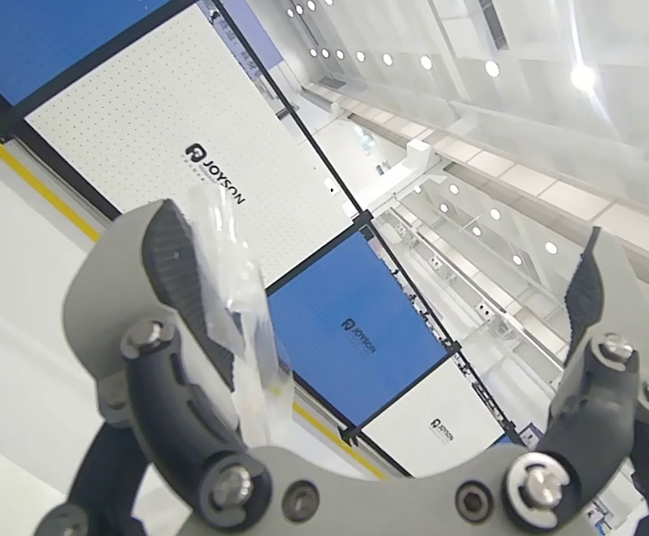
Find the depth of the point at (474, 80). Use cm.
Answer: Roughly 1081.1 cm
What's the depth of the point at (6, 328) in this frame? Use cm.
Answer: Roughly 140.3 cm
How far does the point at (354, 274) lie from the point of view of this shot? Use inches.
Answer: Roughly 107.6 in
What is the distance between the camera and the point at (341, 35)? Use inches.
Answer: Roughly 579.6 in
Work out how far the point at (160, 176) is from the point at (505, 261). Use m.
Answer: Roughly 12.918 m
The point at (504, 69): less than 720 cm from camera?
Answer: Nope
